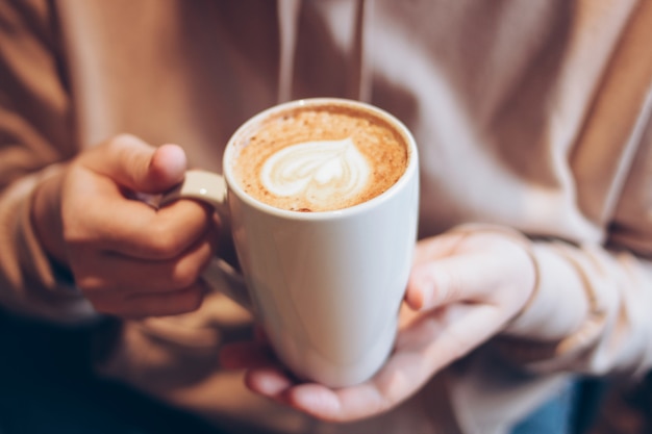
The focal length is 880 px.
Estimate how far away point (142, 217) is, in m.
0.428
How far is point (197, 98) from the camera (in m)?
0.521
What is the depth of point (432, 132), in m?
0.496
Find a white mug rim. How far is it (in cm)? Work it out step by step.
Position in the image: (328, 212)
Edges: (222, 169), (416, 152)
Size in pixels = sqrt((416 - 222)**2 + (169 - 152)**2) = 195 px
Physical size ~ 8.5 cm
Depth = focal length * physical size / size in pixels = 880 * 8.5 / 195 = 38.4 cm
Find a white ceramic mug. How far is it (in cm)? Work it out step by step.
Position in the image: (320, 265)
Edges: (247, 122), (374, 372)
Size in pixels = sqrt((374 - 247)**2 + (372 - 122)**2) = 280 px
Physical size ~ 12.6 cm
Depth = focal length * physical size / size in pixels = 880 * 12.6 / 280 = 39.6 cm
